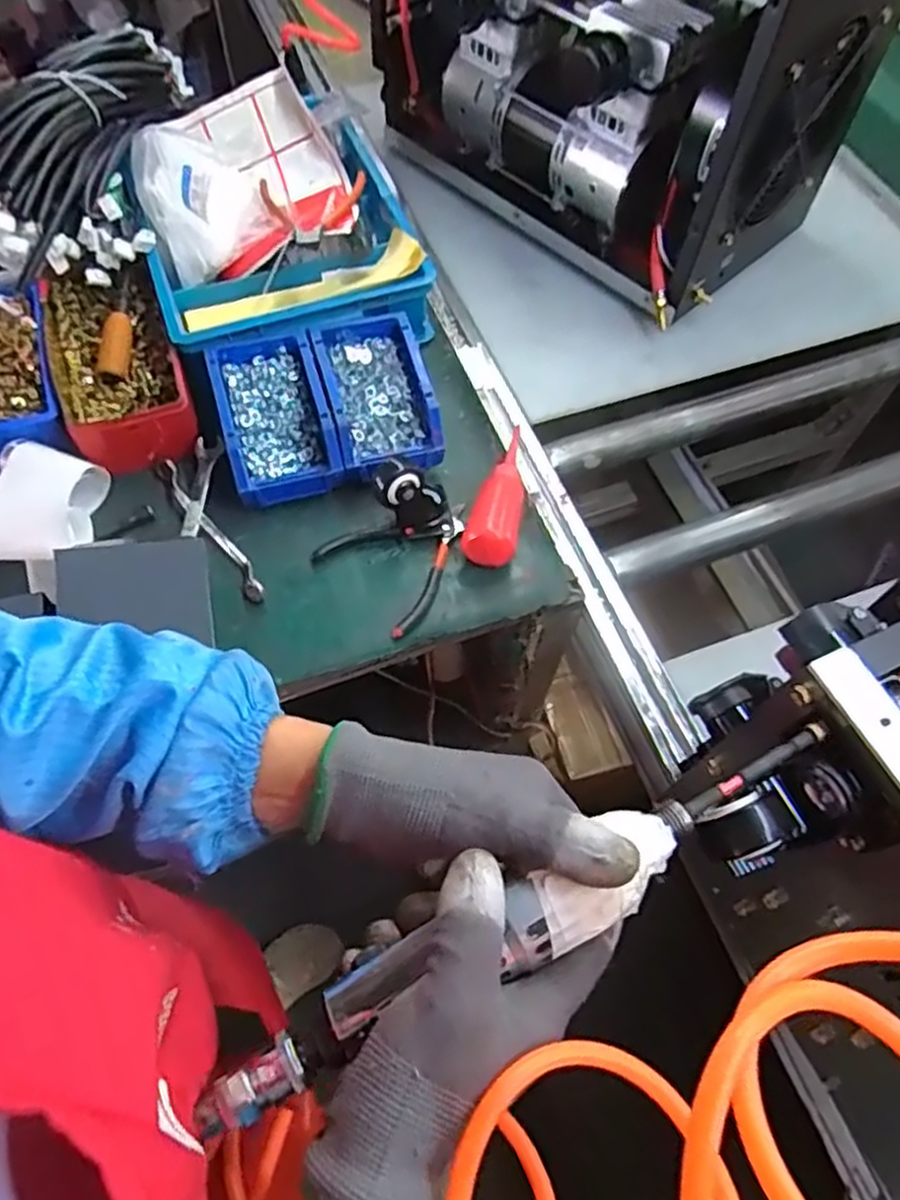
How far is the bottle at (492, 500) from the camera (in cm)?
72.1
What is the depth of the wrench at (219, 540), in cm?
70.1
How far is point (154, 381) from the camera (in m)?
0.723
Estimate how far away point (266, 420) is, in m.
0.710
